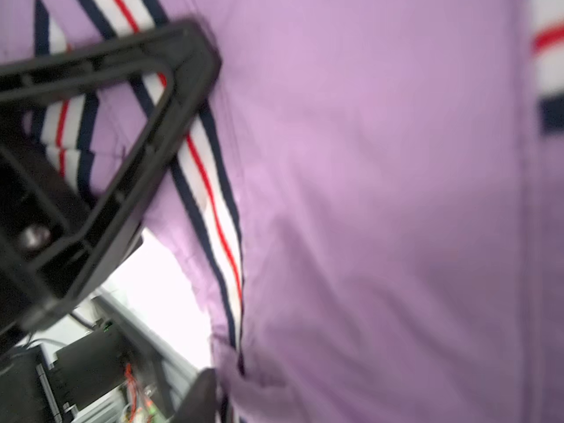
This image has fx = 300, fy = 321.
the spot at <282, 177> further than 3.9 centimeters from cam Yes.
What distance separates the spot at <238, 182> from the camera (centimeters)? About 8.4 centimeters.
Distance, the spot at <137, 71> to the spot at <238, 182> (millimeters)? Straight line: 36 millimeters.
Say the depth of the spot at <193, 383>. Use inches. 3.3 inches or so.
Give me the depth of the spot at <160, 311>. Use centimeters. That's 23.7 centimeters.
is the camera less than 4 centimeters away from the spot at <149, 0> No.
